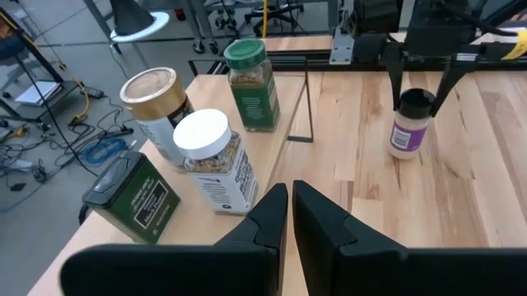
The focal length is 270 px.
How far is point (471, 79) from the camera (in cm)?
55.5
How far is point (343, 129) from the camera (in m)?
0.525
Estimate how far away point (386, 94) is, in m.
0.571
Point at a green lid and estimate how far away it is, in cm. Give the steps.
Location: (244, 53)
Edge pixels: (225, 58), (265, 48)
Span in the image = √((265 - 225)² + (58 - 48)²) = 41 px
Actual span ≈ 4.2 cm
Distance from the camera = focal length · actual span / span in the image = 270 · 4.2 / 41 = 27.7 cm
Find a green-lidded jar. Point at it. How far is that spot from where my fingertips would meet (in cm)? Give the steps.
Where the fingertips would meet: pixel (290, 197), depth ≈ 11.0 cm
Green-lidded jar: pixel (251, 79), depth ≈ 28.8 cm
Ahead = object depth - fingertip depth = 28.8 - 11.0 = 17.8 cm
Right of the fingertips ≈ -2.5 cm
Down from the fingertips ≈ -9.6 cm
Total distance = √(ahead² + right² + down²) = √(17.8² + (-2.5)² + (-9.6)²) = 20.4 cm
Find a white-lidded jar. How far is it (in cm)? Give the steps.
Location: (218, 167)
Edge pixels: (189, 175), (246, 151)
Span in the image = √((246 - 189)² + (175 - 151)²) = 62 px
Actual span ≈ 5.3 cm
Distance from the camera = focal length · actual span / span in the image = 270 · 5.3 / 62 = 23.1 cm
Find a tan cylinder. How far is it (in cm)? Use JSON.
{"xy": [154, 98], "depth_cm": 24.6}
